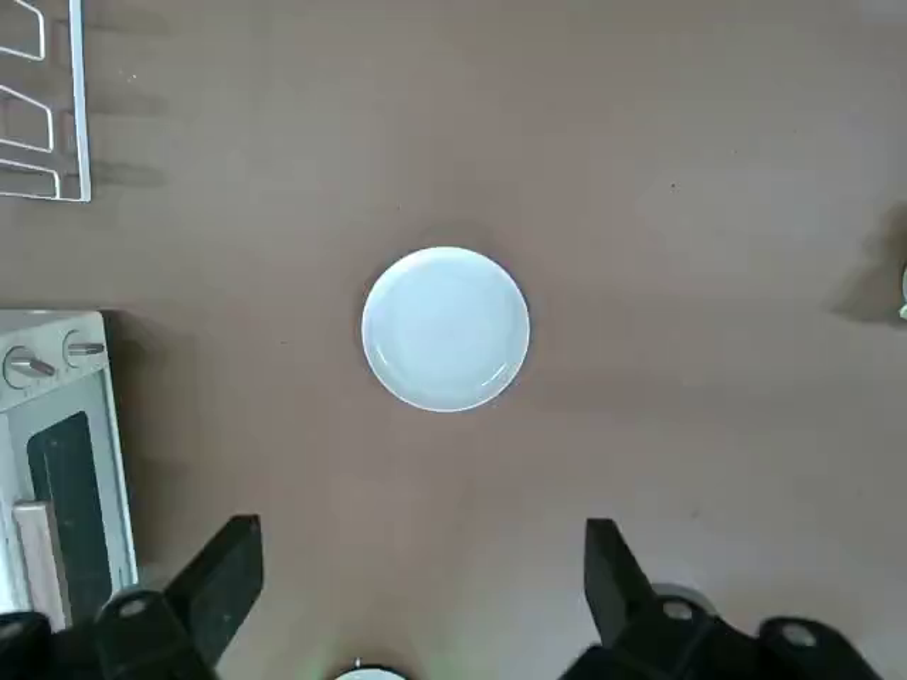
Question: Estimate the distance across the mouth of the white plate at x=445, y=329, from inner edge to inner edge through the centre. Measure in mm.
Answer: 166

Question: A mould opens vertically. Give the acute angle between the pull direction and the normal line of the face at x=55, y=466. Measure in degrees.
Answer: 86

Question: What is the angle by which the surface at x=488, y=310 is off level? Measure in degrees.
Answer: 2

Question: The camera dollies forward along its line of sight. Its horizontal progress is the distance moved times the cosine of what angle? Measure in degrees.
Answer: 78

